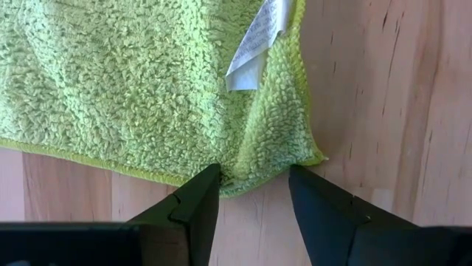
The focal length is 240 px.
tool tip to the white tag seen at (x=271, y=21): 6.5 centimetres
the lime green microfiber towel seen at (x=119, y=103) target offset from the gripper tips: 6.1 centimetres to the left, 3.3 centimetres up, 0.4 centimetres forward
